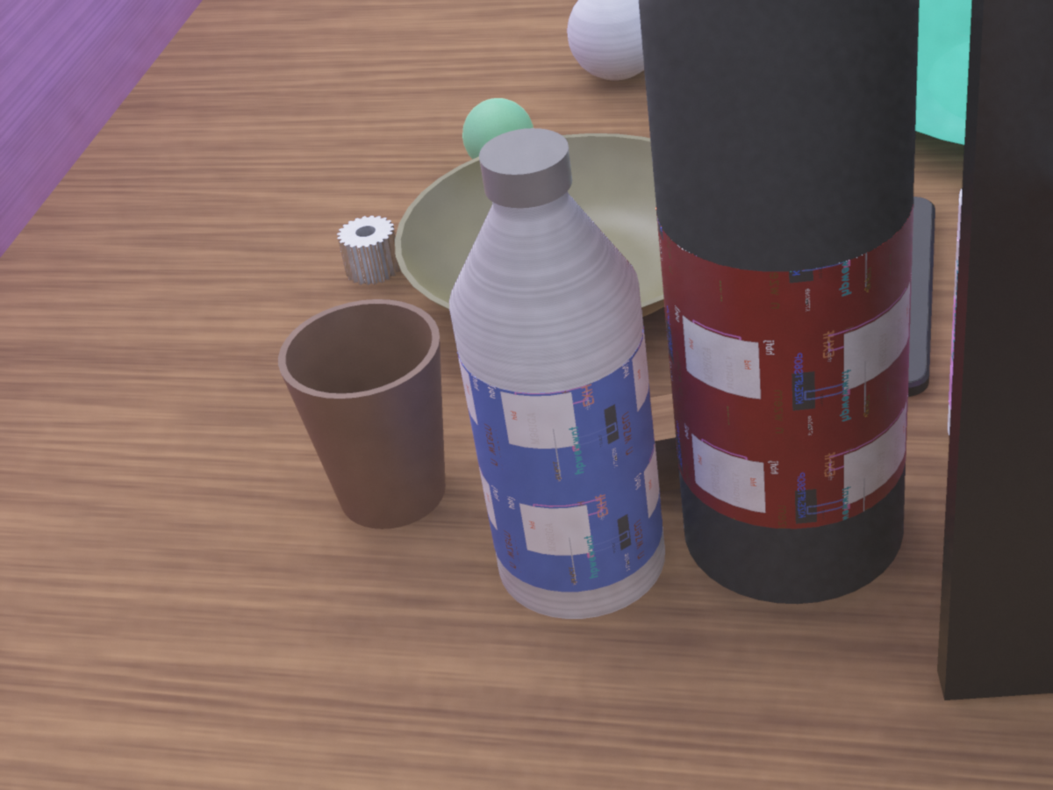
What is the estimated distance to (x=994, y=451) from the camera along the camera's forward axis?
1.630 feet

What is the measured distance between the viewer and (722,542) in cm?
61.4

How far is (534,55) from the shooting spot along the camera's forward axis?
100.7cm

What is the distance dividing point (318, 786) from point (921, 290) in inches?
14.40

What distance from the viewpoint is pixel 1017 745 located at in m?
0.554

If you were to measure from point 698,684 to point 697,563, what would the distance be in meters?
0.062

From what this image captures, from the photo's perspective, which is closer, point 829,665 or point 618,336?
point 618,336

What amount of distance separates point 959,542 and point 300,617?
26.6 cm

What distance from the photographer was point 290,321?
0.810 m

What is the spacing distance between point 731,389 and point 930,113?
37.7 cm

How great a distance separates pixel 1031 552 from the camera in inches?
20.61

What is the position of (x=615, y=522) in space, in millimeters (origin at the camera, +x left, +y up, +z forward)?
(-33, -48, 600)

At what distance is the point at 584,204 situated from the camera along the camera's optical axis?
2.780 ft

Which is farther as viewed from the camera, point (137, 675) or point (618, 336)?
point (137, 675)

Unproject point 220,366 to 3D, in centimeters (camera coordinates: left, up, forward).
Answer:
(15.0, 1.4, 78.8)

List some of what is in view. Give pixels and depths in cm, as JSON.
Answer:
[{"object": "cup", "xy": [378, 426], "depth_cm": 63.6}, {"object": "ball", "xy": [606, 38], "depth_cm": 93.0}]

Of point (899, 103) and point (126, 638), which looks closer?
point (899, 103)

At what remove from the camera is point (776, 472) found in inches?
22.73
